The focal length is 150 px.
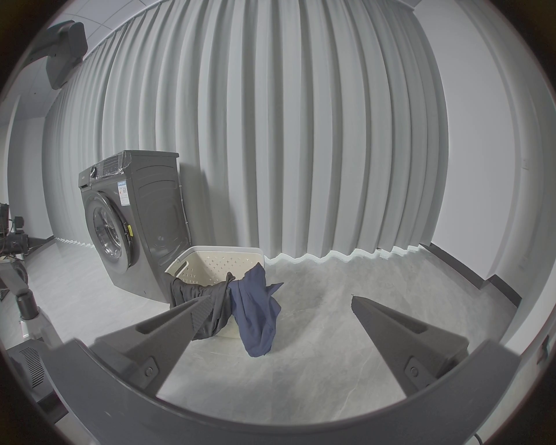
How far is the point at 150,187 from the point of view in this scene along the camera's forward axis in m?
0.606

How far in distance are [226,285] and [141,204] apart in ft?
1.863

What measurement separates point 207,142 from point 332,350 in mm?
1350

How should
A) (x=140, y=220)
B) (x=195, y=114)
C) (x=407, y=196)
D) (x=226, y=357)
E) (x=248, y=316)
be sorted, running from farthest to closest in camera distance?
1. (x=407, y=196)
2. (x=195, y=114)
3. (x=140, y=220)
4. (x=226, y=357)
5. (x=248, y=316)

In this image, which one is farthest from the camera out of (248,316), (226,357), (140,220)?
(140,220)

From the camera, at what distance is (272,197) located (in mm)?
1015

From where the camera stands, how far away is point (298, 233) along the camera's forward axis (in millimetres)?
1107

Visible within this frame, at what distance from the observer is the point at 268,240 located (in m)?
1.121

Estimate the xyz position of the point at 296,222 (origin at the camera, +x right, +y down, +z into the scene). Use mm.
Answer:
(130, 3, 1077)

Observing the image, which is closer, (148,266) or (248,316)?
(248,316)

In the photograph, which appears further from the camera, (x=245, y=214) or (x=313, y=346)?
(x=245, y=214)

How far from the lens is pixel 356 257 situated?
1.196 metres

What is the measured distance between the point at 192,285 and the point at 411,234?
1714mm

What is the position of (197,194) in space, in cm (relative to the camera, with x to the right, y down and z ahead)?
(-60.9, -20.9, 104.1)

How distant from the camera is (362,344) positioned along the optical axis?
507 mm

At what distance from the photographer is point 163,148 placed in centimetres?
88.6

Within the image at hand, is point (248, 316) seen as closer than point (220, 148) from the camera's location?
Yes

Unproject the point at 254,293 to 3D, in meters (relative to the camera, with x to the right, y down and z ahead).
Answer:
(-0.074, 0.218, 0.432)

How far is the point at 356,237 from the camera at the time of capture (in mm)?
1142

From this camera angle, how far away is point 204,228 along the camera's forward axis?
3.741ft

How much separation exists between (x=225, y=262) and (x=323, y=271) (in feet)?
2.309

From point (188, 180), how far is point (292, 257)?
38.71 inches

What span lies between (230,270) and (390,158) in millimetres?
1295
